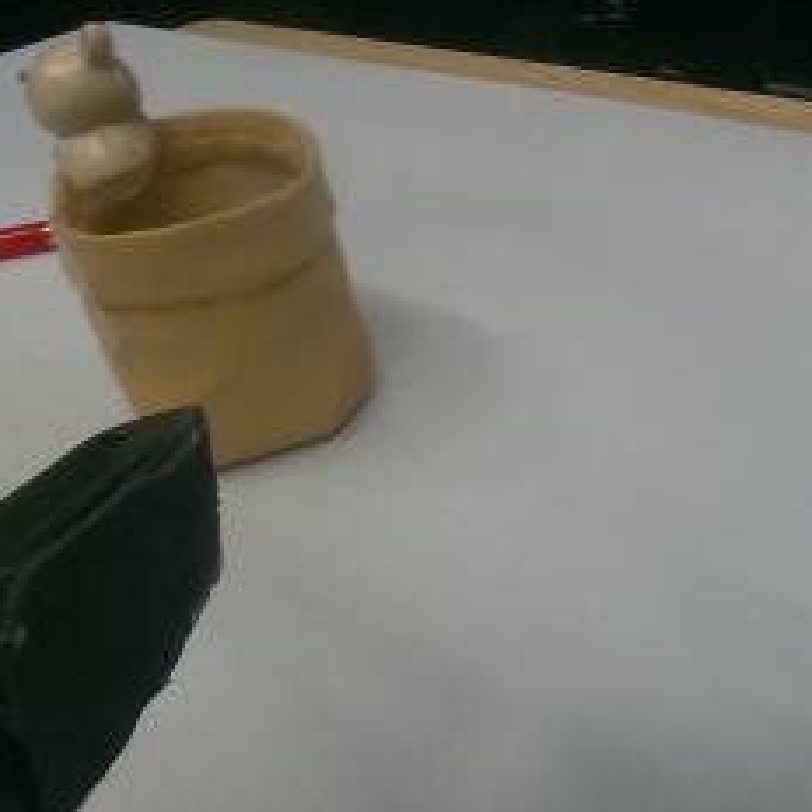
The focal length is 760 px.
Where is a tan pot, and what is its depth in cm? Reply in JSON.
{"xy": [204, 264], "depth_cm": 17.2}
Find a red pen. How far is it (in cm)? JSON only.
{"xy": [22, 239], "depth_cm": 31.4}
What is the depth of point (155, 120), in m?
0.212
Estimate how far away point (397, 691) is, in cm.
16.4
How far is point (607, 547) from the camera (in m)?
0.190
